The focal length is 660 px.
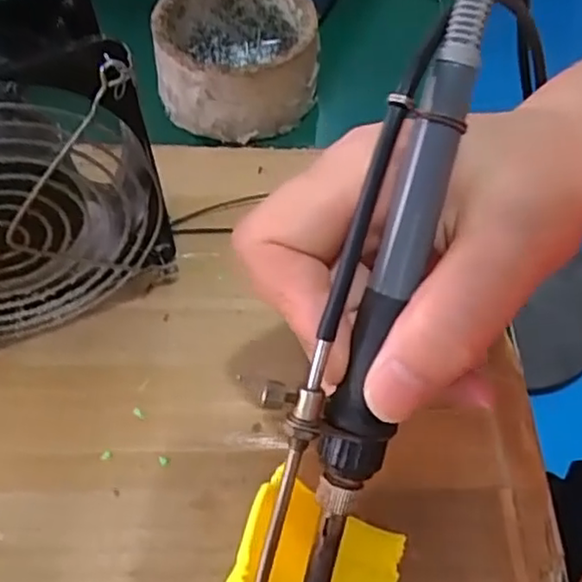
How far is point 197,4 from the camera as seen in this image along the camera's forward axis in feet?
1.21

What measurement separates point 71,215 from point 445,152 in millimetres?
133

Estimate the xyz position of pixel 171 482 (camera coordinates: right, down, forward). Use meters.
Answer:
(-0.044, 0.070, 0.249)

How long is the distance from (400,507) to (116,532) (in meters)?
0.10

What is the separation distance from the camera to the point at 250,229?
0.19 metres

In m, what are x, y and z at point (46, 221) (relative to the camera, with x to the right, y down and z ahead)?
(-0.086, -0.024, 0.233)

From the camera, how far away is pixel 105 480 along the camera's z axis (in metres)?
0.25

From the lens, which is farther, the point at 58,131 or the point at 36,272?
the point at 36,272

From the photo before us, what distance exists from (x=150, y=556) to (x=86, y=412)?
0.06 metres

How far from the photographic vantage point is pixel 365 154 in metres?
0.19

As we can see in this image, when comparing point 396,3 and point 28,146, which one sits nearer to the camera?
point 28,146

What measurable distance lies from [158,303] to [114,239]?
0.147 ft

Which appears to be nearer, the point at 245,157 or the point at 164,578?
the point at 164,578

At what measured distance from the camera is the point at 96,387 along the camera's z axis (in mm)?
268

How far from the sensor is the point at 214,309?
0.947 ft

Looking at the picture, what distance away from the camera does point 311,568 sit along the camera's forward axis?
0.20 metres

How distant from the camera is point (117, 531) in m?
0.24

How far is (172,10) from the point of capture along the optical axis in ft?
1.14

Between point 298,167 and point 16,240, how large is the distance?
0.483ft

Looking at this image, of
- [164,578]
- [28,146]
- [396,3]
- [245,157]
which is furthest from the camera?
[396,3]

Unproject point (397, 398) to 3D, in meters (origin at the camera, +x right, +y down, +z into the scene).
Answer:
(0.028, 0.028, 0.176)

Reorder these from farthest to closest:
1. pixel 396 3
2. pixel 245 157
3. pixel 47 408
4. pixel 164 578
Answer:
1. pixel 396 3
2. pixel 245 157
3. pixel 47 408
4. pixel 164 578

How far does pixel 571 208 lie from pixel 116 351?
18.2 cm
